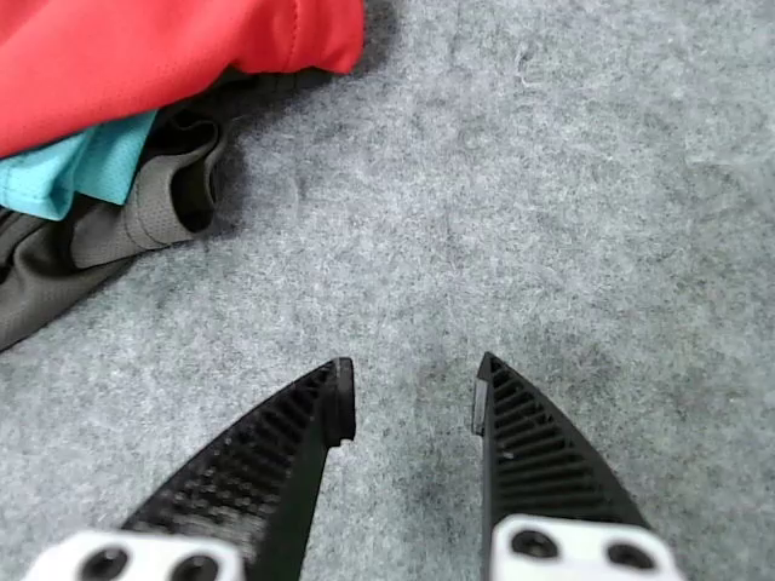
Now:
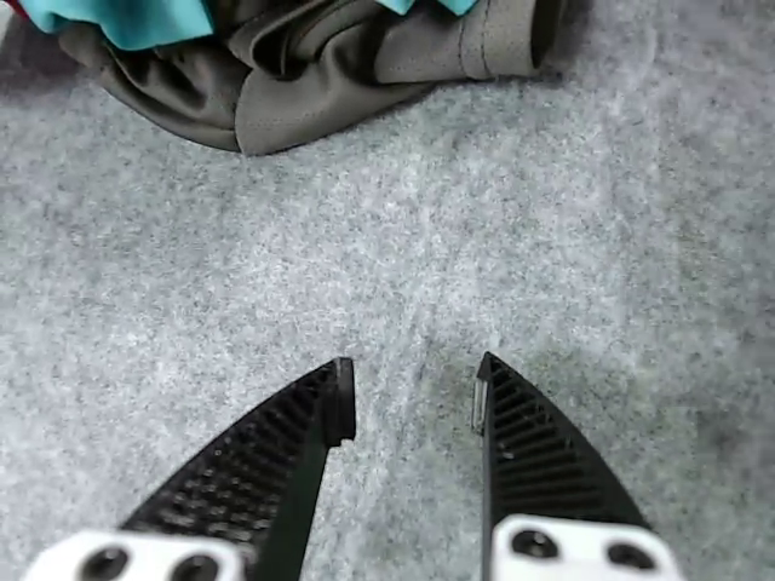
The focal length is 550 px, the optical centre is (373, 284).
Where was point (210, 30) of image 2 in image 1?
out of view
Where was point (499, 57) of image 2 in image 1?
[160, 232]
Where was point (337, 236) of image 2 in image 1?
[70, 413]
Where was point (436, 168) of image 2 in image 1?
[148, 328]
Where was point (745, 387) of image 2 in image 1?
[421, 446]
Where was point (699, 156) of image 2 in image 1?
[345, 268]
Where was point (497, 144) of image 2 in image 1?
[194, 295]
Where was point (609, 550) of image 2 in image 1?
on the gripper
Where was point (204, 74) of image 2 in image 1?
out of view
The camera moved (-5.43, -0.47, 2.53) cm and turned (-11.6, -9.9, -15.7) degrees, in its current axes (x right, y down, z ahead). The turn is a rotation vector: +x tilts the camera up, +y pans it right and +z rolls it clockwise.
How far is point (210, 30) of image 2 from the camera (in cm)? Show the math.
Match in image 1: out of view, so can't triangulate
Depth by eye: about 14.6 cm
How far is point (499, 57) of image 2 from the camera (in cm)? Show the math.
Match in image 1: (160, 232)
Lens distortion: small
Without the rotation = (160, 232) rotated by (11.6, 9.9, 15.7) degrees = (292, 78)
Parallax in x = 292 - 499 = -207 px
Pixels from centre = 292 - 373 = -81 px
Depth = (focal length * move right - pixels from centre * move ahead) / parallax = (550 * (-5.43) - (-81) * 2.53) / (-207) = (-2986.5 - (-204.93)) / (-207) = -2781.57 / (-207) = 13.4 cm
